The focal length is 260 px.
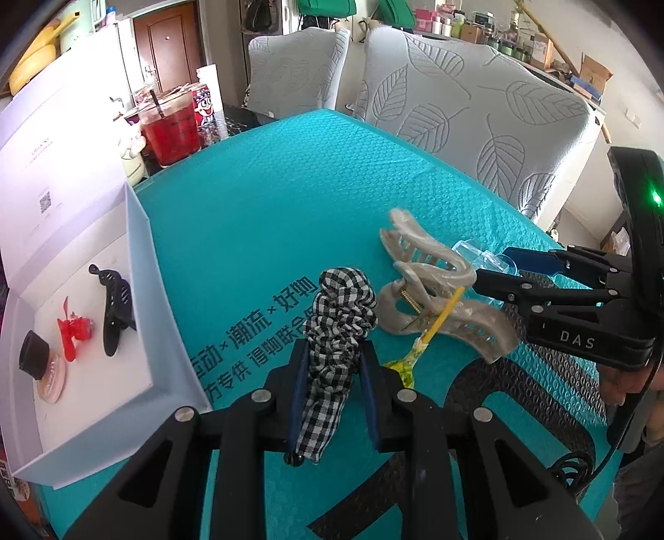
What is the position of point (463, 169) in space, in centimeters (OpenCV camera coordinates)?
(22.6, -18.8, 35.9)

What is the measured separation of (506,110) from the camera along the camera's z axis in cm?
27.2

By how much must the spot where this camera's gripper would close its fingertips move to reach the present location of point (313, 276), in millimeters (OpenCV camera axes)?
(-12, -38, 51)

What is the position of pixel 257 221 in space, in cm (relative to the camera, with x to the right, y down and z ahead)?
(-6.5, -5.3, 21.4)

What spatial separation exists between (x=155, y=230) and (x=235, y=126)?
301 mm

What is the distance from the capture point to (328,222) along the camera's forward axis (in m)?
0.212

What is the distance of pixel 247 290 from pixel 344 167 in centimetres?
17.2

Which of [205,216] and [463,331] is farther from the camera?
[205,216]

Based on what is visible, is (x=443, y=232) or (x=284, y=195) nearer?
(x=443, y=232)

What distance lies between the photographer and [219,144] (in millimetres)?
296

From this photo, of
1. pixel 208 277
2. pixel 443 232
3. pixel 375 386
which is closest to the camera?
pixel 375 386

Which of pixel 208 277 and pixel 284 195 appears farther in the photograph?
pixel 284 195

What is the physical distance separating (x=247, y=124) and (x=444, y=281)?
17.74 inches

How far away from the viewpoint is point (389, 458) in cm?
11.1

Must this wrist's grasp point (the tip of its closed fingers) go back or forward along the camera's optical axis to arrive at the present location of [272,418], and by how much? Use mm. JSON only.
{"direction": "back", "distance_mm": 60}

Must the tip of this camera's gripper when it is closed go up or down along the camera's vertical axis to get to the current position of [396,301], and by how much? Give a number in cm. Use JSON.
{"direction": "up", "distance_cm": 2.2}

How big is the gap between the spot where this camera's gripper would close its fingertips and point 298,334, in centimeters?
3.2

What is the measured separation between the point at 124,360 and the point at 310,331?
5.78 inches

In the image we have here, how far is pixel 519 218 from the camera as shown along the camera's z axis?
215 millimetres

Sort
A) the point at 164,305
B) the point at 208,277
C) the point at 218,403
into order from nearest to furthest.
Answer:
the point at 218,403, the point at 164,305, the point at 208,277

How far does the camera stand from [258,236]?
20.4 centimetres

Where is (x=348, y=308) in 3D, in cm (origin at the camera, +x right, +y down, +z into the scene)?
(0.8, 1.3, 11.8)

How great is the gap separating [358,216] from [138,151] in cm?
33.2

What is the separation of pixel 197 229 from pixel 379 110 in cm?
40.3

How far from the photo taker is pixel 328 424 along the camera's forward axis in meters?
0.099

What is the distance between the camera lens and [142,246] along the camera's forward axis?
0.157 m

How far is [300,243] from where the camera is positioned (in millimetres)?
199
